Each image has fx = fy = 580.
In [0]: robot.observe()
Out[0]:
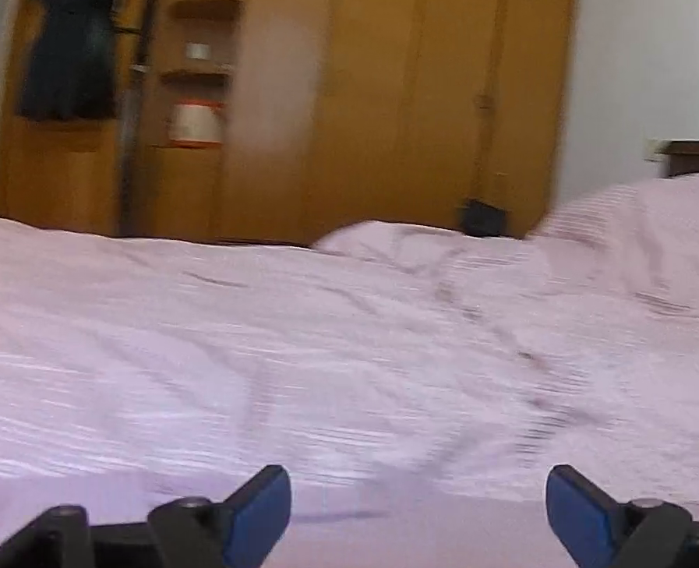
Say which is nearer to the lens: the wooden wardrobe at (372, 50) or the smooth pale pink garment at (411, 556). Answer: the smooth pale pink garment
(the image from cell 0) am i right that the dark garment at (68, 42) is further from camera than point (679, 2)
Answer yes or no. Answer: yes
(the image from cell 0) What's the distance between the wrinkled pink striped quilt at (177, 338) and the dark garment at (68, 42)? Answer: 10.4 ft
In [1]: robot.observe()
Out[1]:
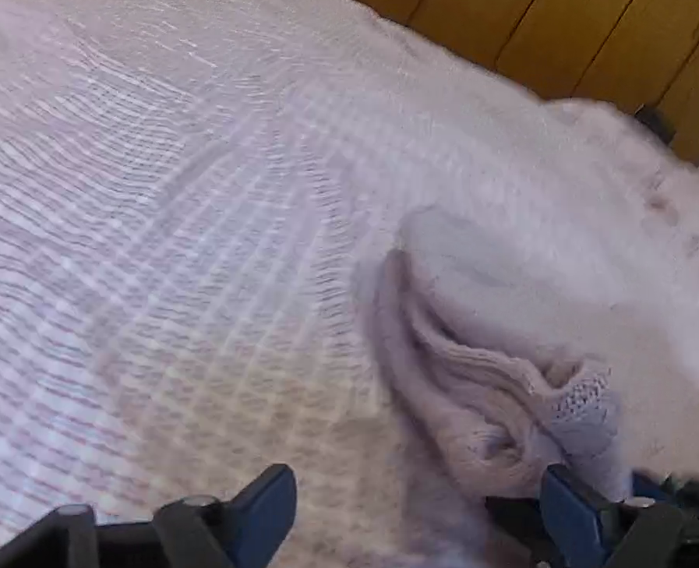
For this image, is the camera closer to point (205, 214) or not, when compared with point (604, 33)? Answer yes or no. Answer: yes
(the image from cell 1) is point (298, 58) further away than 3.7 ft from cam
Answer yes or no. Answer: no
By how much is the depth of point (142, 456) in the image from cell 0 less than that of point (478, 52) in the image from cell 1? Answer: 7.8 ft
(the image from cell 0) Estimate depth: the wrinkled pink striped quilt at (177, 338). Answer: 2.1 ft
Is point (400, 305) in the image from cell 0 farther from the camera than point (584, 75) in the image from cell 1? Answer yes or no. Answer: no
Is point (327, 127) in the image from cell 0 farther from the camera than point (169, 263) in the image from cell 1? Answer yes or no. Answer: yes
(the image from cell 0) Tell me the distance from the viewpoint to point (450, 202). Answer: 10.5 ft
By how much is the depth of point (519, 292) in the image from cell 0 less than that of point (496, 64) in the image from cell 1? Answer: 5.6 ft
